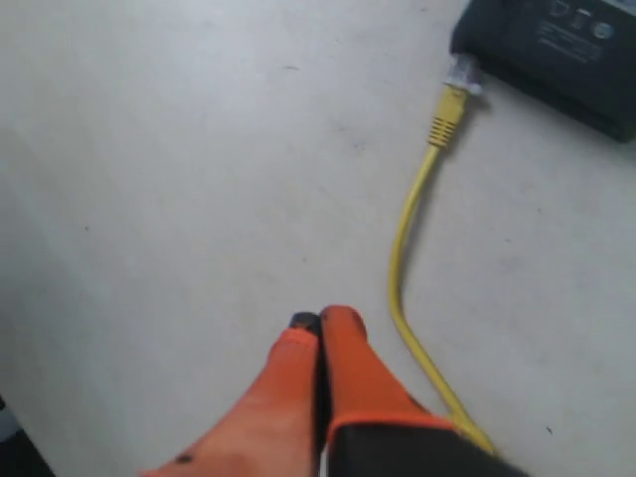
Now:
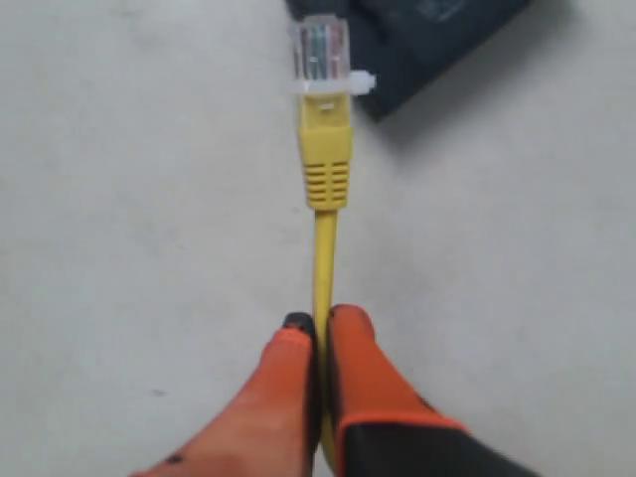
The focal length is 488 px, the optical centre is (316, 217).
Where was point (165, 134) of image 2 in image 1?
[367, 209]
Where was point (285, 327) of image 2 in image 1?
on the gripper
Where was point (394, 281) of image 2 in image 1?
[592, 272]
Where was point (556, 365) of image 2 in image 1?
out of view
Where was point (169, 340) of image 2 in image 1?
[415, 371]
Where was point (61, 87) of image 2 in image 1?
[285, 199]
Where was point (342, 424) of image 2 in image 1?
on the gripper
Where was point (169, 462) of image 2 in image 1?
on the gripper
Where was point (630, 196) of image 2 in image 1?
out of view
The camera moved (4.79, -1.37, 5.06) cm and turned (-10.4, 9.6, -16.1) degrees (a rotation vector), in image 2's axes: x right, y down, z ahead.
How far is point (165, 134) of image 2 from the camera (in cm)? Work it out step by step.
Same point in image 1: (367, 209)
Lens distortion: small
With the camera's turn undone = (367, 209) rotated by (10.4, -9.6, 16.1) degrees = (299, 124)
Parallax in x = 299 - 165 = 134 px
Pixels from centre = 299 - 316 = -17 px
Depth = (focal length * move right - pixels from centre * move ahead) / parallax = (488 * 4.79 - (-17) * 5.06) / 134 = (2337.52 - (-86.02)) / 134 = 2423.54 / 134 = 18.1 cm
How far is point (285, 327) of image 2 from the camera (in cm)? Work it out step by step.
Same point in image 1: it moves with the camera, so can't triangulate
Depth by eye ≈ 10.8 cm
